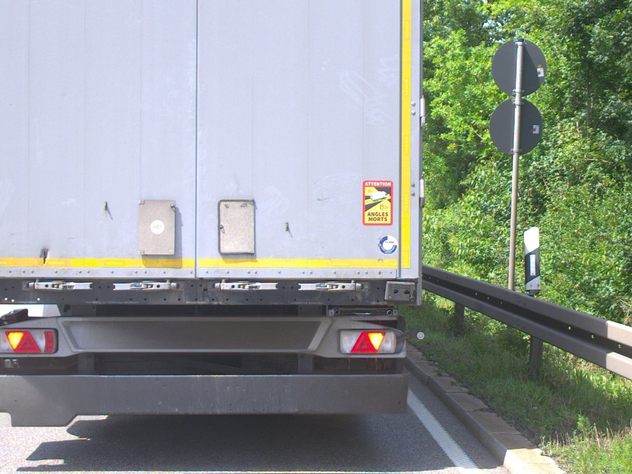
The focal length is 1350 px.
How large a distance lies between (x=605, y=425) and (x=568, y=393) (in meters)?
1.61

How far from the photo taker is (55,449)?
823 cm

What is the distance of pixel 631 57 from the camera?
1650 centimetres

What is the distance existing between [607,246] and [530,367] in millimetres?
3348

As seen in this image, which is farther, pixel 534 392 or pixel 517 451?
pixel 534 392

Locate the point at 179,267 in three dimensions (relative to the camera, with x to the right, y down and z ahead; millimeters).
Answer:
(-761, 168, 7524)

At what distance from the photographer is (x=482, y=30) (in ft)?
99.0

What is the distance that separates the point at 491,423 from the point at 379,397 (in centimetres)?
176

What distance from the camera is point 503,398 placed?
33.5ft

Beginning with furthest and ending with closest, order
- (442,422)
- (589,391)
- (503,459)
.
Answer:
(589,391) → (442,422) → (503,459)

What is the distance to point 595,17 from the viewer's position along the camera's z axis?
16688mm

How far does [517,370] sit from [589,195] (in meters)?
8.67

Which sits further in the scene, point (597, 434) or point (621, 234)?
point (621, 234)

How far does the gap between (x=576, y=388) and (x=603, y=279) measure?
15.4ft

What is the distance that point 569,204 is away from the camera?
20286 millimetres

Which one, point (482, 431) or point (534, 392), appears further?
point (534, 392)

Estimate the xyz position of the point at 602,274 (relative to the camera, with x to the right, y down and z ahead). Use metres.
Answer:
(3.66, 0.48, 17.39)

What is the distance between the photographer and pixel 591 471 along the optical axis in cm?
736

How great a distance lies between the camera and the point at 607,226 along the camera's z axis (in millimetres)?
17814

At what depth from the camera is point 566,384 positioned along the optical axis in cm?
1097

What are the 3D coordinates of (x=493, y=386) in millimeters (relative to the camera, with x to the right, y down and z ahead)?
(1418, 1189, 10839)

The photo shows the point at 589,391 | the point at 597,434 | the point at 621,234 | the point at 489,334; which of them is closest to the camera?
the point at 597,434

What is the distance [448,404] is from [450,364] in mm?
1865
